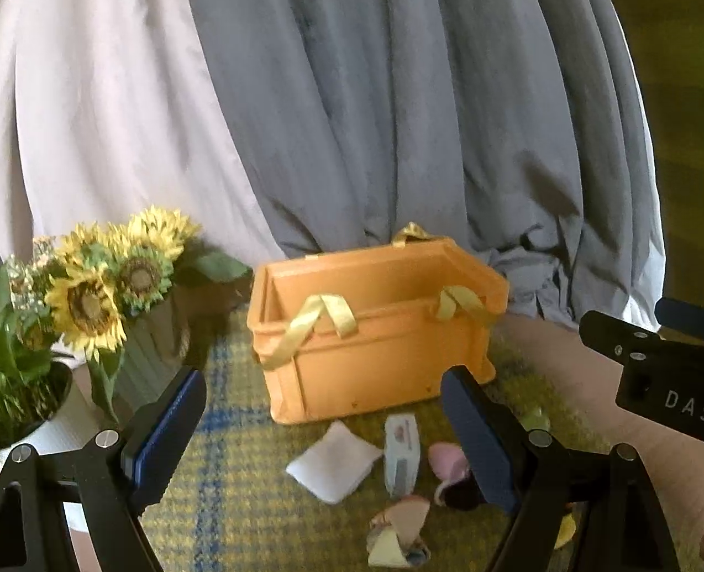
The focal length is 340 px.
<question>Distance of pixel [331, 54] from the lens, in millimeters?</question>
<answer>Around 377 millimeters.</answer>
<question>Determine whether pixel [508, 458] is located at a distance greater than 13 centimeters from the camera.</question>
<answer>No.</answer>
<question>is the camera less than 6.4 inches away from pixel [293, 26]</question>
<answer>No.</answer>
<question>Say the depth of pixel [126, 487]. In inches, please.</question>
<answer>Around 2.1 inches.</answer>
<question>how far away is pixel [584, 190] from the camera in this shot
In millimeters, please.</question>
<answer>Around 439 millimeters.</answer>
